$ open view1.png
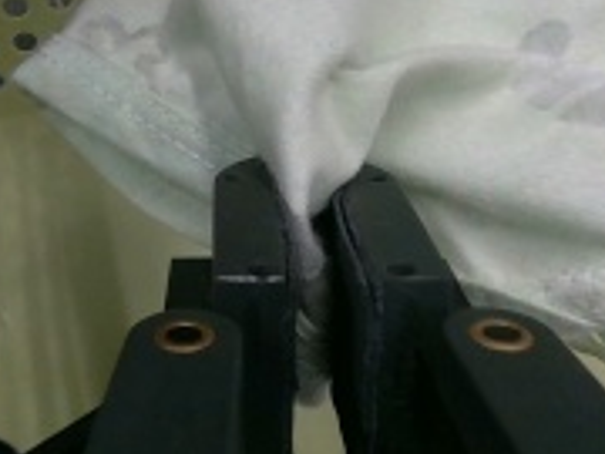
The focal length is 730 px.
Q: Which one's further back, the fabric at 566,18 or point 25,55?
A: point 25,55
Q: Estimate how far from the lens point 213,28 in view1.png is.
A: approx. 10.1 cm
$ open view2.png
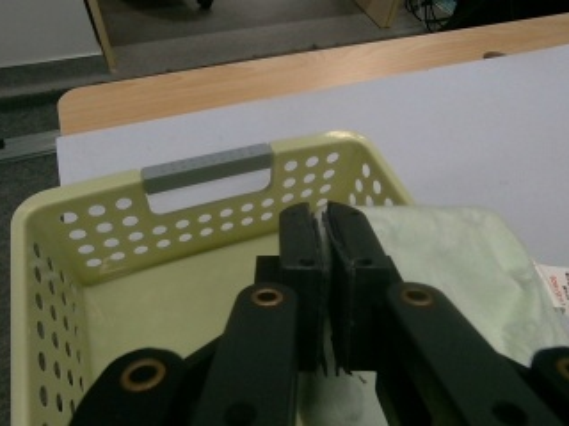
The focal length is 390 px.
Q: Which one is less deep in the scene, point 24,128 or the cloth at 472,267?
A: the cloth at 472,267
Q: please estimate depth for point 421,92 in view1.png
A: approx. 9.9 cm
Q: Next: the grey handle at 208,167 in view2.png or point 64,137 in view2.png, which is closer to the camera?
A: the grey handle at 208,167 in view2.png
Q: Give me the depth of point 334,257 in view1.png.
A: approx. 9.2 cm
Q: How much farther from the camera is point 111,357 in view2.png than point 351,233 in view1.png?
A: 14.8 cm
